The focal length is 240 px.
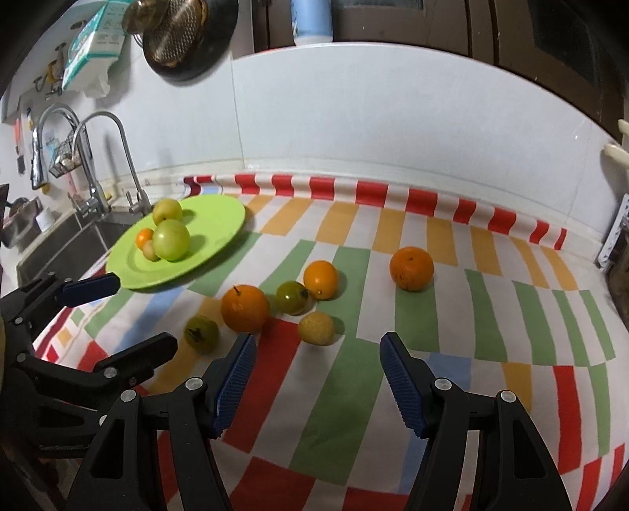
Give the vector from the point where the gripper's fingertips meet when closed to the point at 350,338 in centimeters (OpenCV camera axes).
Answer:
(2.4, 1.7, 5.6)

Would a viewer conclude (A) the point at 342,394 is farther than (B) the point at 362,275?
No

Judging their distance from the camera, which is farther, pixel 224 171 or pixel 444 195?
pixel 224 171

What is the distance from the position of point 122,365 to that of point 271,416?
9.9 cm

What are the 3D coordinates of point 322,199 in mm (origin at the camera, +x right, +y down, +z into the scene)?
(6, -110, 367)

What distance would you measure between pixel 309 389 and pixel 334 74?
366 mm

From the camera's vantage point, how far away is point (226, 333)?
190 mm

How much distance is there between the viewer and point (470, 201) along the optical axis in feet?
0.94

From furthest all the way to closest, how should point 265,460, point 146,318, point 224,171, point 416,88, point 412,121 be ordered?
1. point 224,171
2. point 412,121
3. point 416,88
4. point 146,318
5. point 265,460

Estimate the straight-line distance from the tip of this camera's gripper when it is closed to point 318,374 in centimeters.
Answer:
5.0

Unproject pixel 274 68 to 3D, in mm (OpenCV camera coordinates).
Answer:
(-64, -299, 261)

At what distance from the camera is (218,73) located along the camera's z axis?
10.93 inches

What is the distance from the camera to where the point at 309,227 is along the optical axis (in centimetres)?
30.8

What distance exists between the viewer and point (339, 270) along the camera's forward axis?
24.5 cm

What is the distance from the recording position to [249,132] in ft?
1.14

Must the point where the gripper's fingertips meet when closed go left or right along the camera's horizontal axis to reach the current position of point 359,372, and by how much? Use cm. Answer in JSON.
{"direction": "right", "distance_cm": 2.8}

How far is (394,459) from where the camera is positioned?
0.365 feet

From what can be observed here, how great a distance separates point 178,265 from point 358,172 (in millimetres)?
278

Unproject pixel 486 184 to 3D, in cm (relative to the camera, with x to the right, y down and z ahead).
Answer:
(25.1, -12.9, 28.1)

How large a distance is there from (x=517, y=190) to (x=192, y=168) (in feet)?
1.96

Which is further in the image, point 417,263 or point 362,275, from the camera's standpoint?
point 362,275

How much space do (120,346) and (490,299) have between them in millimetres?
376

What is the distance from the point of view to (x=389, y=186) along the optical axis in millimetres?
316

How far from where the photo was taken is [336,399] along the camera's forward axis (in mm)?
148

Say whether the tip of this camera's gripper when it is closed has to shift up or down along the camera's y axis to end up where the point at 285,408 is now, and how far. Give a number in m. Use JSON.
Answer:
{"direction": "down", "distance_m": 0.056}

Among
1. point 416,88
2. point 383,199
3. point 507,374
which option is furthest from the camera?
point 383,199

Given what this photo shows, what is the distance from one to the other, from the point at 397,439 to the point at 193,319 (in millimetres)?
172
